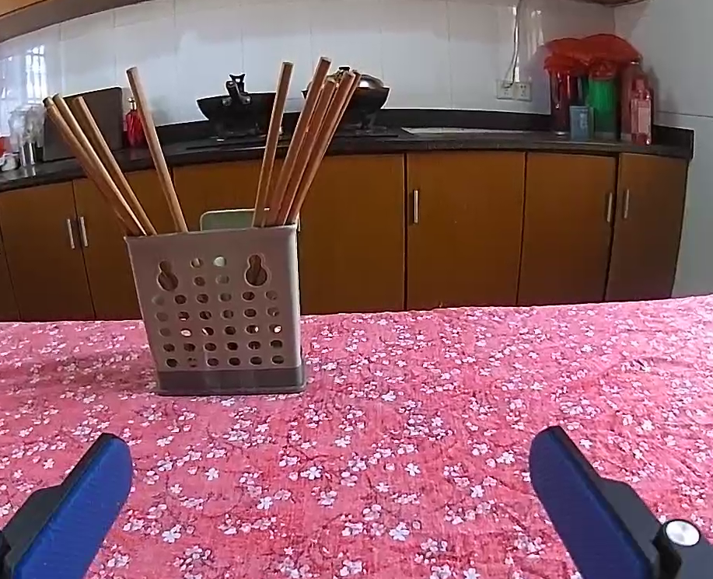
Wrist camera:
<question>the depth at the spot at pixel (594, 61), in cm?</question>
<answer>about 167.8 centimetres</answer>
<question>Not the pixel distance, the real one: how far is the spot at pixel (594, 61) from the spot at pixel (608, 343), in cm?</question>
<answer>about 175.2 centimetres</answer>
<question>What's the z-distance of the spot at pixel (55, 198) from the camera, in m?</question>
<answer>about 1.425 metres</answer>
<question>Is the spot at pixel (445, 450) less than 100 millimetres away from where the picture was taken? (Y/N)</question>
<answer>N</answer>
